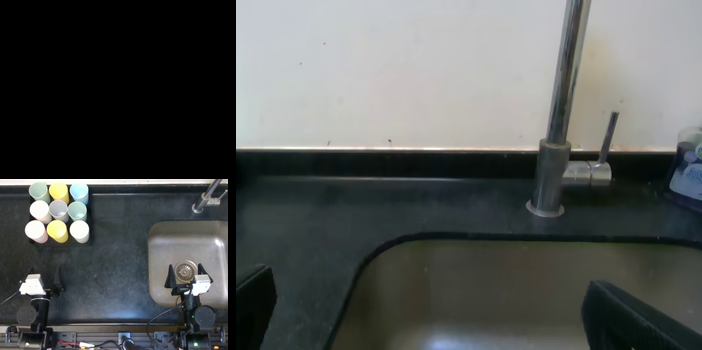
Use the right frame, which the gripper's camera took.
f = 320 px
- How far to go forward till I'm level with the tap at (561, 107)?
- Looks like 28 centimeters.
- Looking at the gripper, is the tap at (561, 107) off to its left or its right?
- Right, that's it.
